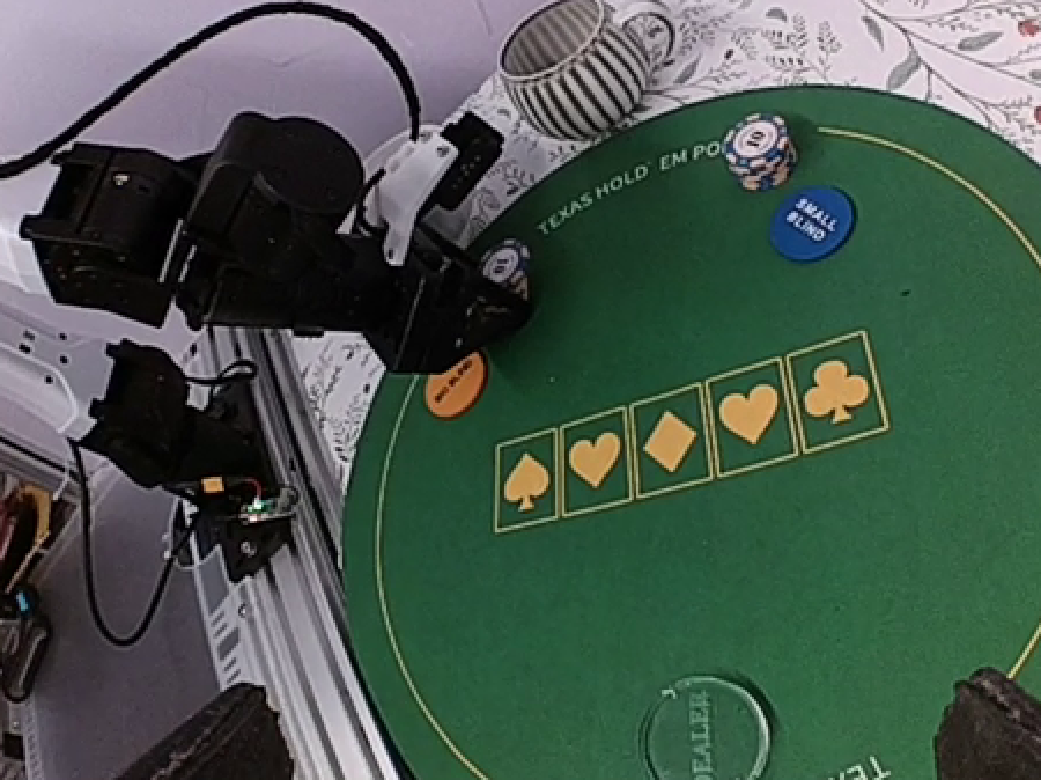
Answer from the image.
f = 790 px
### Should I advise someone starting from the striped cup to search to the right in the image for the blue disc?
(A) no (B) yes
(B) yes

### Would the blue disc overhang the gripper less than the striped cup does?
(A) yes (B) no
(A) yes

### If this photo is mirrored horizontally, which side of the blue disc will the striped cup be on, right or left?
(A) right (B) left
(A) right

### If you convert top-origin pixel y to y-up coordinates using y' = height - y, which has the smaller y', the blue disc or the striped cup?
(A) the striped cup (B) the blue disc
(B) the blue disc

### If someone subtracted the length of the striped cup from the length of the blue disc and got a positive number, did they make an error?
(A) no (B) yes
(B) yes

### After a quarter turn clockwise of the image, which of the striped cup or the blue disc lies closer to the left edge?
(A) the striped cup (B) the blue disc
(B) the blue disc

